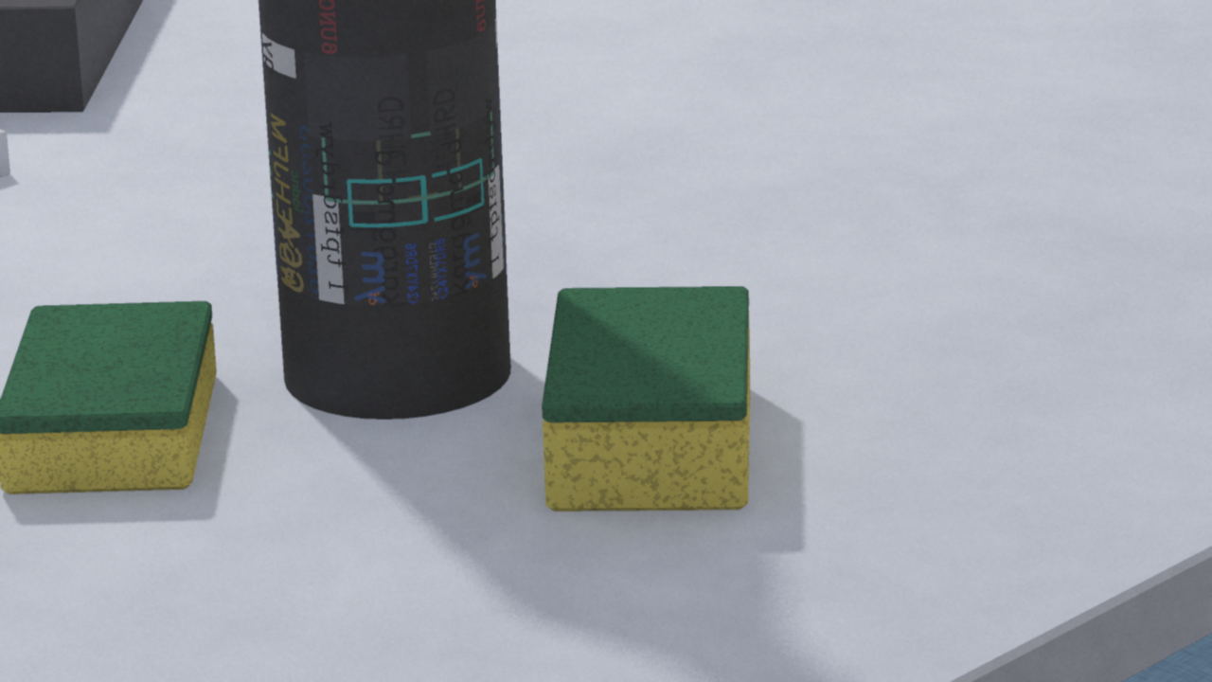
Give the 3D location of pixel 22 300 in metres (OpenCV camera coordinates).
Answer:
(-0.205, -0.014, 1.360)

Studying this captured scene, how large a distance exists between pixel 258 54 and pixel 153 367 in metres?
0.391

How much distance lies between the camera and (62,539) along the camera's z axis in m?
1.180

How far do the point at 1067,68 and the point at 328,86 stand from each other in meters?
0.439

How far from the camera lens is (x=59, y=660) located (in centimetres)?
110.7

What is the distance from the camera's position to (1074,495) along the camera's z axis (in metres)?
1.188

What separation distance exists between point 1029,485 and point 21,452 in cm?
31.3

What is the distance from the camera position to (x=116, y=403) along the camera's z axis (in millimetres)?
1206

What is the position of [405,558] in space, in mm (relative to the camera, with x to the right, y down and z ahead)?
(-60, 65, 1161)

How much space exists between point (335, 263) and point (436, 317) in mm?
37

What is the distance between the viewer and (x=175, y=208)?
1439mm

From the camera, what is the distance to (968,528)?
3.836 feet

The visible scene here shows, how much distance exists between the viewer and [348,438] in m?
1.244

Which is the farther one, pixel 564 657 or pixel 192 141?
pixel 192 141

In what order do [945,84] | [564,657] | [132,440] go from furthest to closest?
[945,84] > [132,440] > [564,657]

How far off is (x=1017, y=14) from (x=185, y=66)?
0.348 metres

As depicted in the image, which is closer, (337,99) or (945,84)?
(337,99)

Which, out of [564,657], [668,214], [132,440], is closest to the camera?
[564,657]

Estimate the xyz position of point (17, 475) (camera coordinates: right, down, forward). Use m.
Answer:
(-0.184, 0.042, 1.207)

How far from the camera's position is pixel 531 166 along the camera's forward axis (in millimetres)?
1470

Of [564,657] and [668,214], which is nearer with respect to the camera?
[564,657]

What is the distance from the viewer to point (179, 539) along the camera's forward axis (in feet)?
3.865

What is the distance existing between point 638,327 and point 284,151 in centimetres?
12.7
